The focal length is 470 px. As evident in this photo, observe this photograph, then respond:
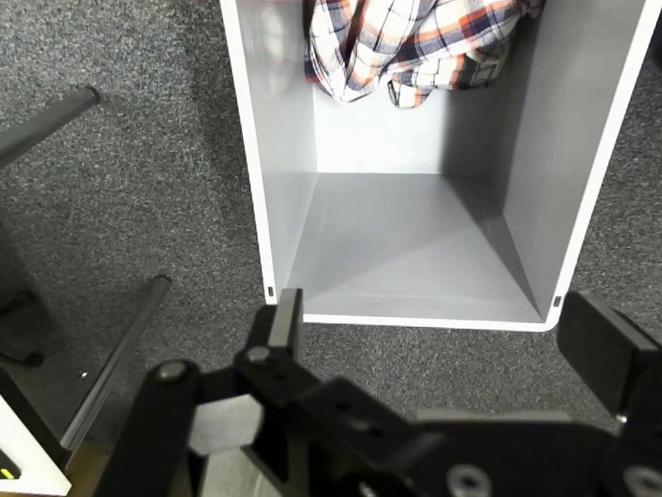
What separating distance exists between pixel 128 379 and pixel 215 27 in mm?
1535

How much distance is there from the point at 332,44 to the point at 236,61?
312 mm

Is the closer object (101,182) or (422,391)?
(101,182)

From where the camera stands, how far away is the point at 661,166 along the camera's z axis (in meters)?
1.243

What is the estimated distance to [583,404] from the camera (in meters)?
1.857

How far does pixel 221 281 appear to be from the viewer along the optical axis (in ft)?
5.401

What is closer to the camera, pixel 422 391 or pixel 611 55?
pixel 611 55

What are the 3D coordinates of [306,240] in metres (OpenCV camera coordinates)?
(-0.041, -0.013, 0.807)

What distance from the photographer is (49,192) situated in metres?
1.491

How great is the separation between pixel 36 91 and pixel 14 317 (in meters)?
1.003

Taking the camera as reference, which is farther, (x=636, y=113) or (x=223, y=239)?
(x=223, y=239)

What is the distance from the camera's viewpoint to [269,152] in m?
0.571

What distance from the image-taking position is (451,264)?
0.741 metres

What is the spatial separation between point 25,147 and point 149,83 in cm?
35.1

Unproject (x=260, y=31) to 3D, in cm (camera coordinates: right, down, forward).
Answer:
(-7.8, -23.9, 52.1)

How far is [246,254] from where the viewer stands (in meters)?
1.561

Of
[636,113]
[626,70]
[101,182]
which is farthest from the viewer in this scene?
[101,182]

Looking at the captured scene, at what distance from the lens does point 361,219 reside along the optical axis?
0.853m

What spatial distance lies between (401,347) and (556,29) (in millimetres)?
1324

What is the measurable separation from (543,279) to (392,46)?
0.391m

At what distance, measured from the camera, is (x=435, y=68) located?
2.648ft

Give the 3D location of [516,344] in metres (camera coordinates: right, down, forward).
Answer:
(0.669, 0.348, 1.696)

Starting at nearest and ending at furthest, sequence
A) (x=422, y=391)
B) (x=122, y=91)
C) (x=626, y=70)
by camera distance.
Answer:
(x=626, y=70) < (x=122, y=91) < (x=422, y=391)
